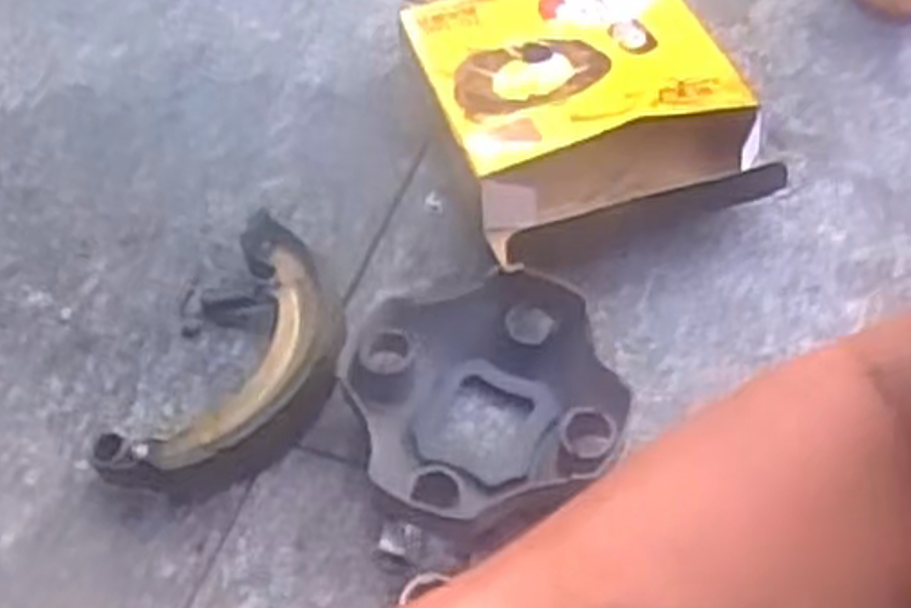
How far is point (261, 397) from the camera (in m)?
0.561
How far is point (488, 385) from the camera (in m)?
0.558
